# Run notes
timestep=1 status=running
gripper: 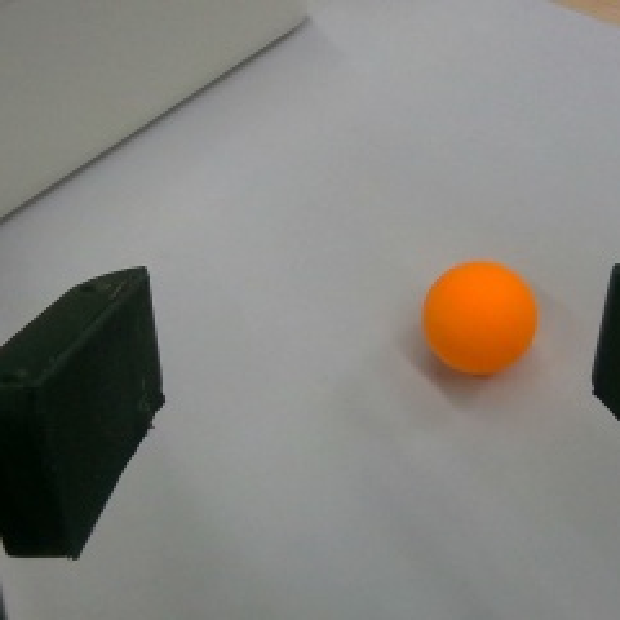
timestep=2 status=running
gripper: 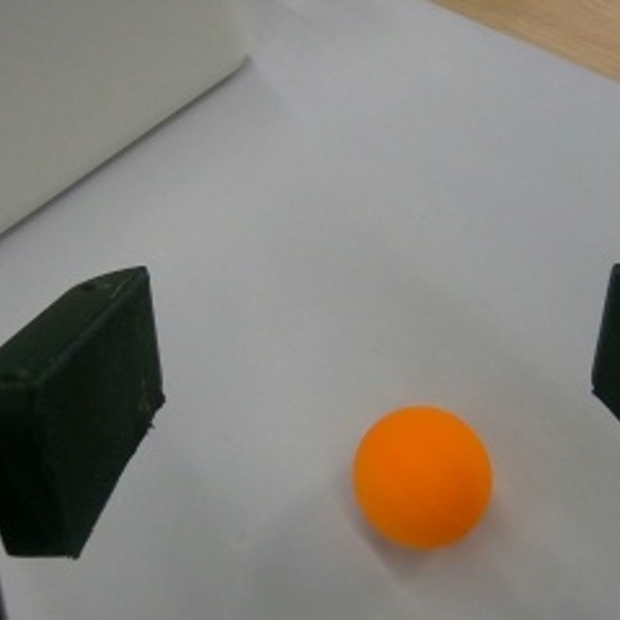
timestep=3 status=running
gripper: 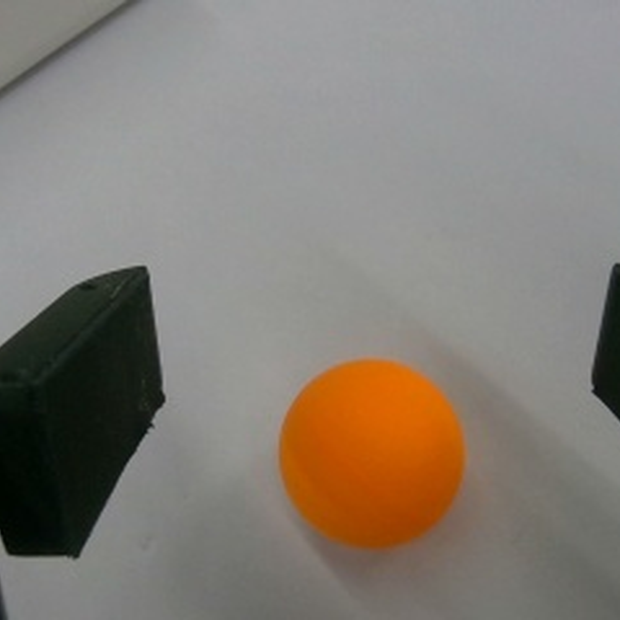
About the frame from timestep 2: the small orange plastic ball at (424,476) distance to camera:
15.5cm.
